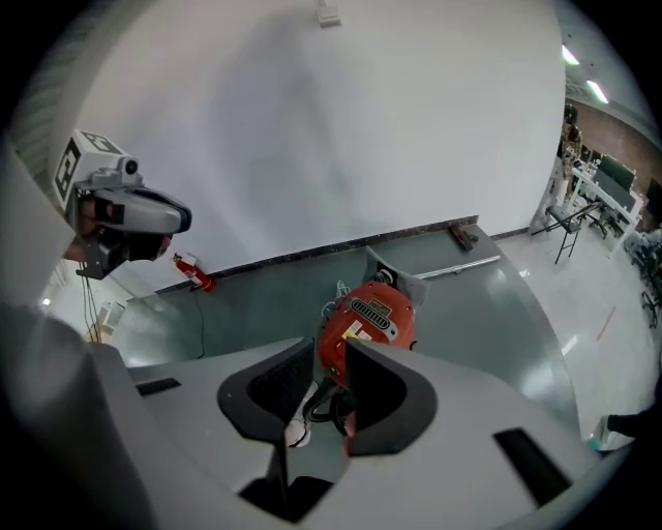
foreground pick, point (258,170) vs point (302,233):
point (258,170)
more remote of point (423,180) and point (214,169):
point (423,180)
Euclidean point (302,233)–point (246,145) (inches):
24.3
